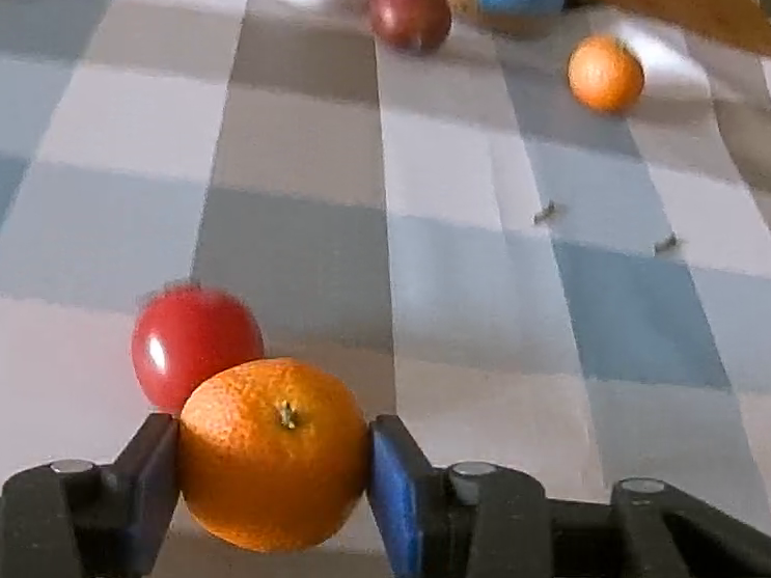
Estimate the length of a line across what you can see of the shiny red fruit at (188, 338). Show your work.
Real size ≈ 3.3 cm
Edge pixels: (135, 374), (243, 303)
Size in the image = sqrt((243 - 135)^2 + (374 - 303)^2) = 129 px
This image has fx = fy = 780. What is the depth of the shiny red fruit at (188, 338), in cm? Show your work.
Distance from the camera = focal length * real size / size in the image = 780 * 3.3 / 129 = 20.0 cm
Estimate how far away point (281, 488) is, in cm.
13.1
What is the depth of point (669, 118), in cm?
36.7
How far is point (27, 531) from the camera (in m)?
0.08
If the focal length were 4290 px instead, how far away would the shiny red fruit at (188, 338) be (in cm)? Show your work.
Distance from the camera = focal length * real size / size in the image = 4290 * 3.3 / 129 = 109.7 cm
